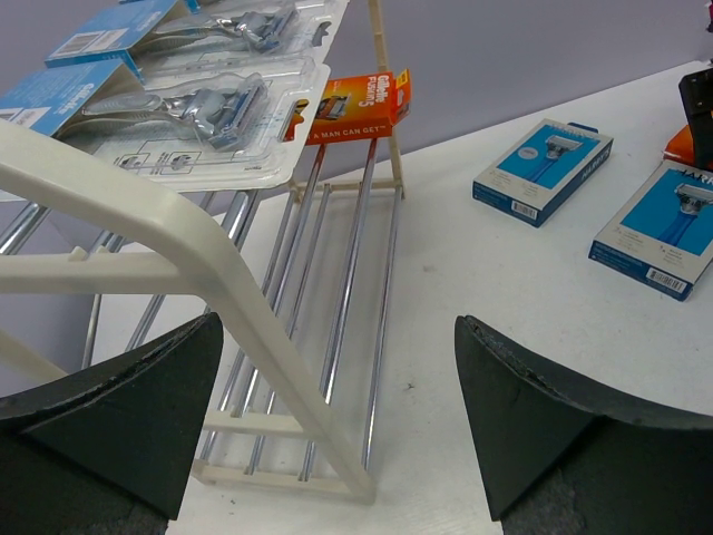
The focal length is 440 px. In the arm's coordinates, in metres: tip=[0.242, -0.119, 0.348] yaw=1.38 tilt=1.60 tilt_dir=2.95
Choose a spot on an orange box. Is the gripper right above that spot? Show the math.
Orange box: pixel (360, 106)
Going straight down, the gripper lands at: (416, 528)
Gap right in the picture ≈ -0.016 m
Gap up in the picture ≈ 0.364 m
Picture right, in the arm's axes = (cos(yaw), sin(yaw)) = (cos(1.38), sin(1.38)) = (0.190, 0.982)
Picture up, in the arm's axes = (-sin(yaw), cos(yaw)) = (-0.982, 0.190)
Move = gap right × picture right + gap up × picture up = -0.016 × (0.190, 0.982) + 0.364 × (-0.982, 0.190) = (-0.360, 0.053) m
New position = tip + move = (0.242, -0.119) + (-0.360, 0.053) = (-0.118, -0.066) m
Distance to move = √((-0.360)² + 0.053²) = 0.364 m
Lined up (within 0.02 m)? 0.364 ≥ 0.02, so no
